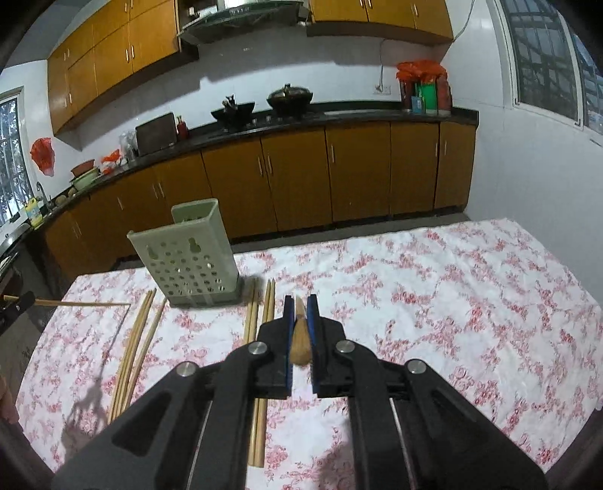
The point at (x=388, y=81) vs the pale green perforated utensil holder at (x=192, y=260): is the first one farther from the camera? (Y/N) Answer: Y
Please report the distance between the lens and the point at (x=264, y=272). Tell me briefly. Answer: 0.38 metres from the camera.
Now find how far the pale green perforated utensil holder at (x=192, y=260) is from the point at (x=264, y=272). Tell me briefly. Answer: 0.13 metres or so.
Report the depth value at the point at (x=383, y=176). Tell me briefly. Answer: Looks like 1.39 metres.
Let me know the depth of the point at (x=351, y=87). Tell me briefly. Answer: The depth is 1.51 metres.
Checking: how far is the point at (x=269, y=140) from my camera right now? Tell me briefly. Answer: 1.24 metres.
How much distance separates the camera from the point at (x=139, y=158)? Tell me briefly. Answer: Depth: 1.50 metres.
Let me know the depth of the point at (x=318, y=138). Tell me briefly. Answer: Depth: 1.25 metres.
